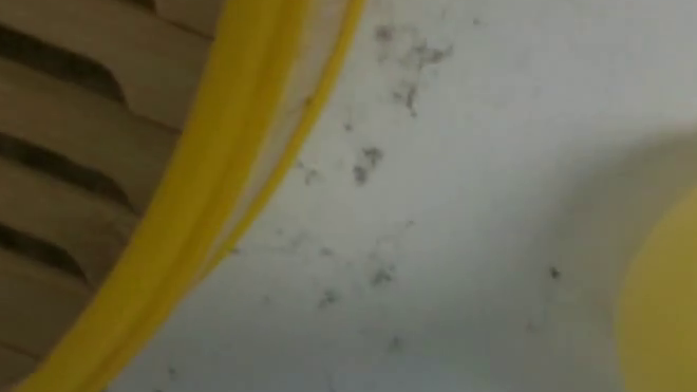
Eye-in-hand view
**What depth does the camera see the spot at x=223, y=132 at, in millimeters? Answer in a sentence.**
Measured from the camera, the spot at x=223, y=132 is 99 mm away.

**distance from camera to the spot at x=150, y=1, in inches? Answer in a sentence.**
The distance between the lens and the spot at x=150, y=1 is 5.5 in.

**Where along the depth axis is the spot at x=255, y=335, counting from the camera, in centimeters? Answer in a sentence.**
The spot at x=255, y=335 is at a depth of 17.3 cm.

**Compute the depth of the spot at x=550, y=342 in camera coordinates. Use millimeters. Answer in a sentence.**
Looking through the camera, the spot at x=550, y=342 is about 166 mm away.

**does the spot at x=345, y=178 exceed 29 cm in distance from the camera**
No.

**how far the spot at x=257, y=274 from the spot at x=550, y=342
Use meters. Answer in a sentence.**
The straight-line distance between the spot at x=257, y=274 and the spot at x=550, y=342 is 0.053 m.

